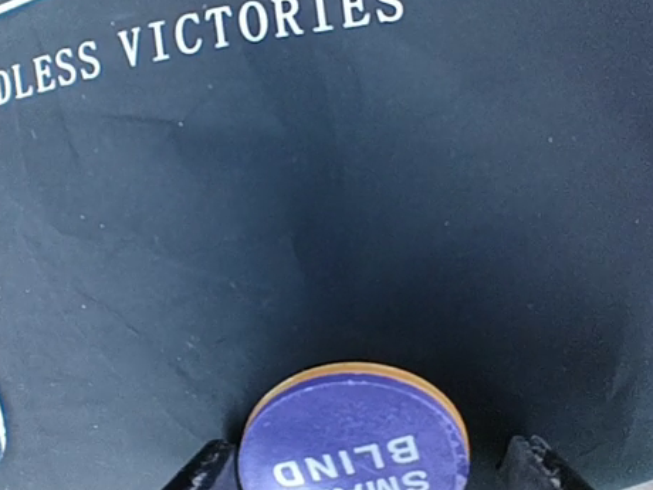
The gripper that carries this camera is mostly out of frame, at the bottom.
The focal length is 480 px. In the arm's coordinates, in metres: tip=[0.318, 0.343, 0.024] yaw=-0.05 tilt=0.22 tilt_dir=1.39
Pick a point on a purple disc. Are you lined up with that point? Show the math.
Purple disc: at (354, 459)
Where the gripper would land: (373, 468)
Gap right in the image ≈ -0.003 m
Gap up in the image ≈ 0.007 m
Image right, in the arm's axes = (cos(yaw), sin(yaw)) = (cos(-0.05), sin(-0.05)) = (0.999, -0.050)
Image up, in the arm's axes = (-sin(yaw), cos(yaw)) = (0.050, 0.999)
Move = gap right * image right + gap up * image up = -0.003 * (0.999, -0.050) + 0.007 * (0.050, 0.999) = (-0.003, 0.007) m
New position = tip + move = (0.318, 0.343) + (-0.003, 0.007) = (0.315, 0.350) m
Distance to move = sqrt((-0.003)^2 + 0.007^2) = 0.008 m
Lined up (within 0.02 m)? 0.008 < 0.02, so yes
